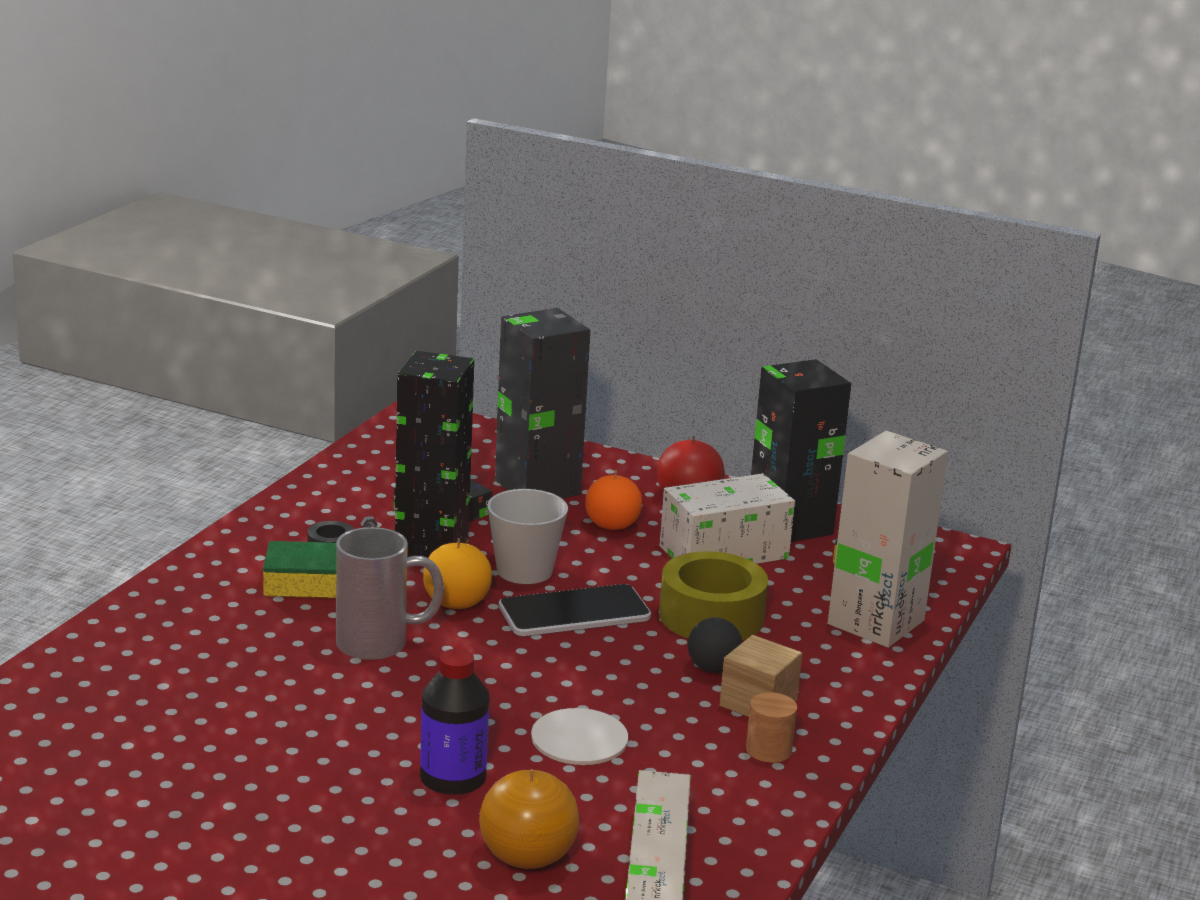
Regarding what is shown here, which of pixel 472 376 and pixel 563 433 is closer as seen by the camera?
pixel 472 376

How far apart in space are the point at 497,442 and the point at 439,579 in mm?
384

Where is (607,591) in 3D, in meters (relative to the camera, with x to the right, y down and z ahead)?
(0.008, 0.149, 2.122)

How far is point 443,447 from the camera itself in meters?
2.109

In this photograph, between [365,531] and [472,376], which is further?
[472,376]

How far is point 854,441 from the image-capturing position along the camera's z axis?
8.289ft

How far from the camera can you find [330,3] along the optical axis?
187.77 inches

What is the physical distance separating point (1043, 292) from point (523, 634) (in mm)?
767

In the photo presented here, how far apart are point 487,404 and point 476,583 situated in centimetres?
71.4

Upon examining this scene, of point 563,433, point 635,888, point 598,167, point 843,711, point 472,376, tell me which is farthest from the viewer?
point 598,167

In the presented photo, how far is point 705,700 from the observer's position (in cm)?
195.1

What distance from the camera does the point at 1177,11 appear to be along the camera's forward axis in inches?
190.30

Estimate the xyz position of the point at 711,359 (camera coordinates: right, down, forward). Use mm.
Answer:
(142, -115, 2571)

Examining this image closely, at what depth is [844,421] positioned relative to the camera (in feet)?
7.319

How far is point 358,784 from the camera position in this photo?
1.789 metres

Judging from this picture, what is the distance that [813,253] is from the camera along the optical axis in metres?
2.458

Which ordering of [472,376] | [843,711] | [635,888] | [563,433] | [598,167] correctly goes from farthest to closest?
[598,167] → [563,433] → [472,376] → [843,711] → [635,888]

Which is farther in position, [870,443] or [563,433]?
[563,433]

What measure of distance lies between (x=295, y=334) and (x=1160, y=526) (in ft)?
5.445

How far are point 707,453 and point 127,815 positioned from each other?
0.845 metres

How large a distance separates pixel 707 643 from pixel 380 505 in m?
0.497

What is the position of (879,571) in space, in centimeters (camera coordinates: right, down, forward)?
(28.2, 12.3, 204.0)

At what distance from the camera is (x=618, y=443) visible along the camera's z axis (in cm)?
267.5
